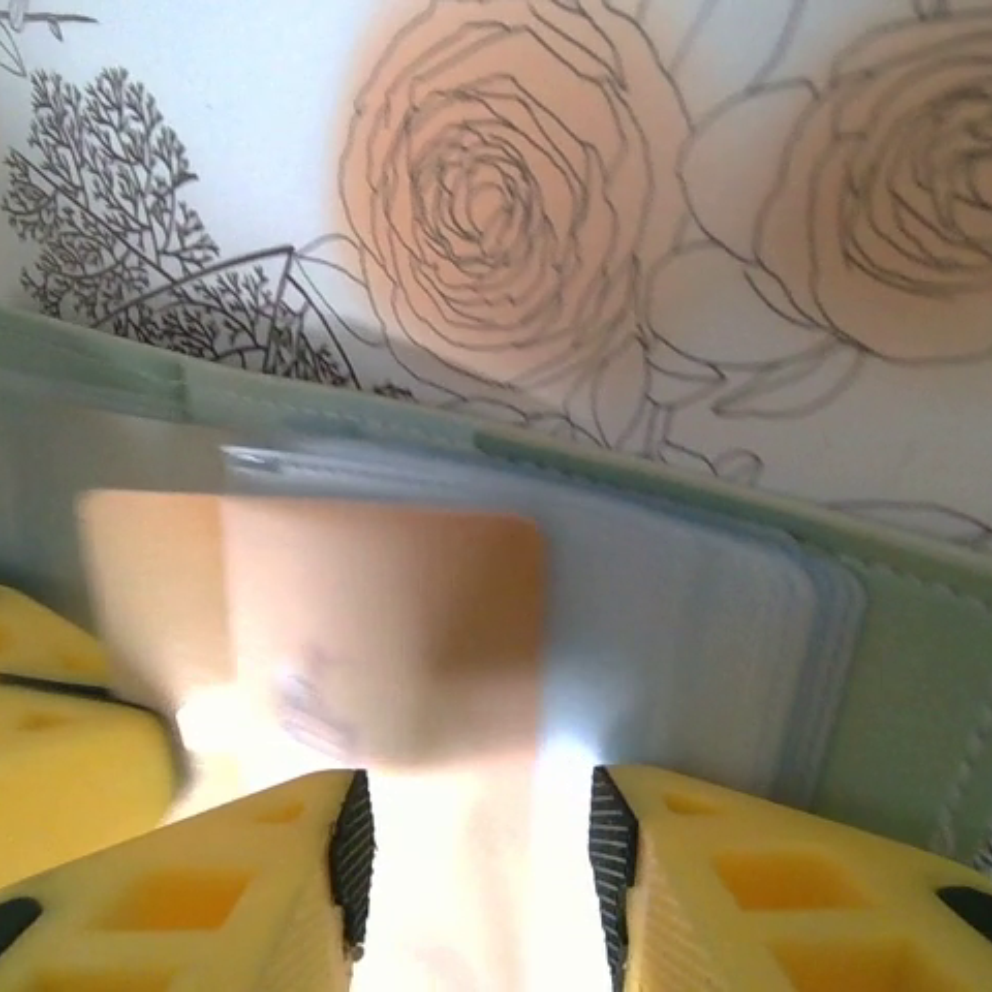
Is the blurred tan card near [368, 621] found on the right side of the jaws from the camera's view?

No

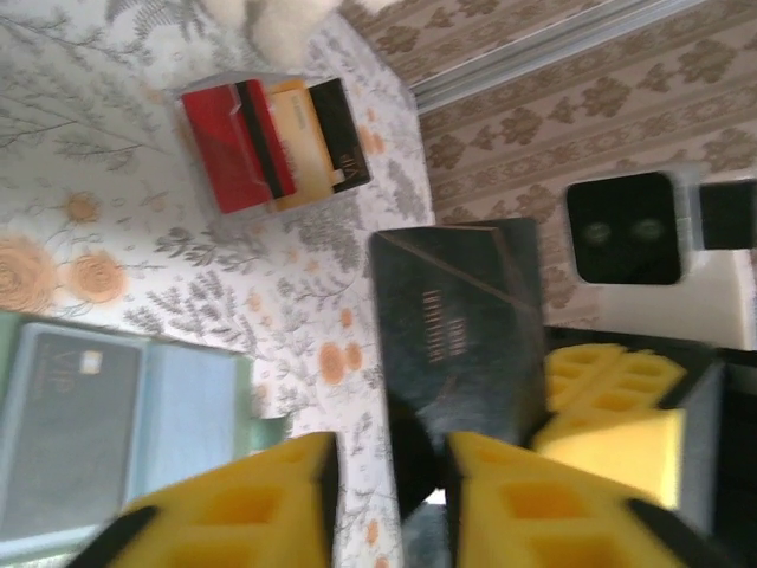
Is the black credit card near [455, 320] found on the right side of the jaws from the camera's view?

Yes

